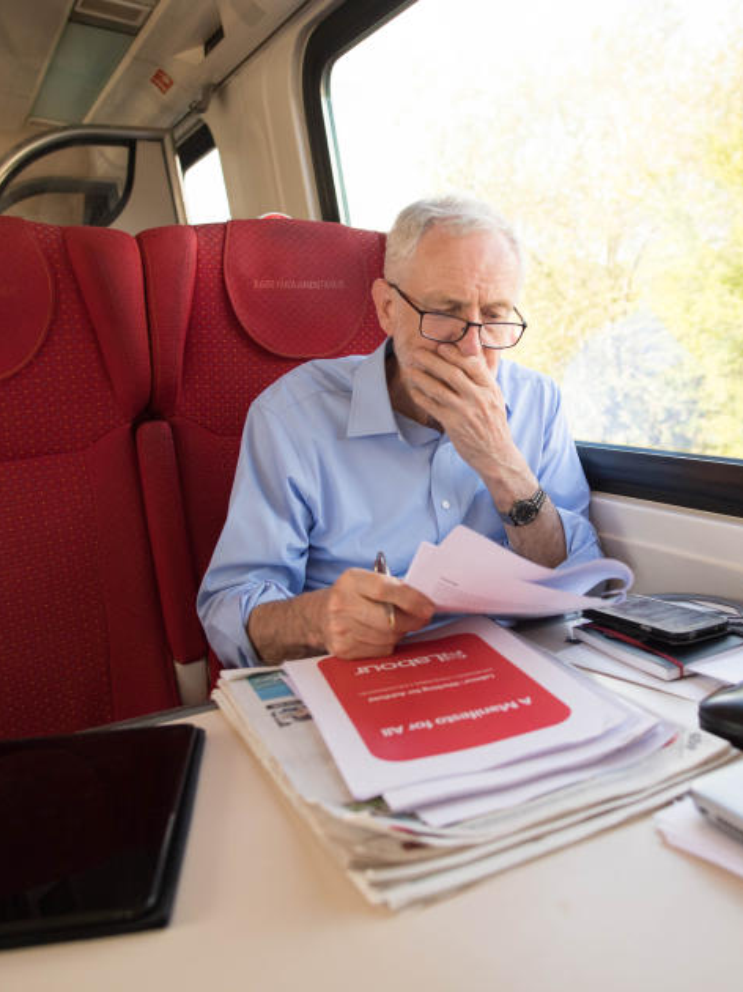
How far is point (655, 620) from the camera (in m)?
1.047
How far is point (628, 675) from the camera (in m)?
0.981
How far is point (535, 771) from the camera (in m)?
0.690
